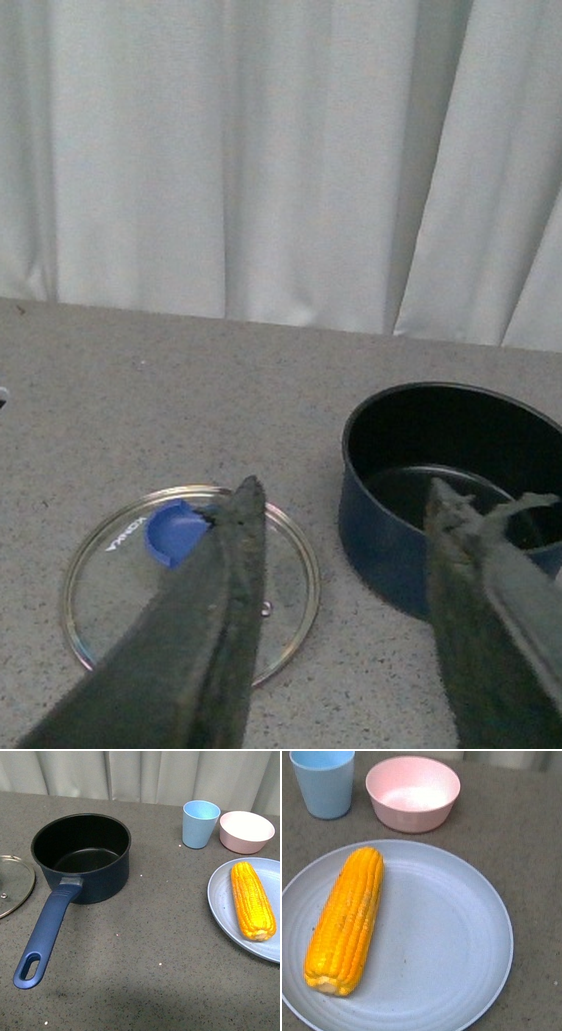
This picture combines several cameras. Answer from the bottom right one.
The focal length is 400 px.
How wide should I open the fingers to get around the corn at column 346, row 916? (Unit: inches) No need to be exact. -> 2
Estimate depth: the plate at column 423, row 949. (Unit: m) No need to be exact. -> 0.38
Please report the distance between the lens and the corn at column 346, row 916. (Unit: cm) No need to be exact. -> 35
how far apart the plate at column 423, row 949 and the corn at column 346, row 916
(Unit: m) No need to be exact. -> 0.08
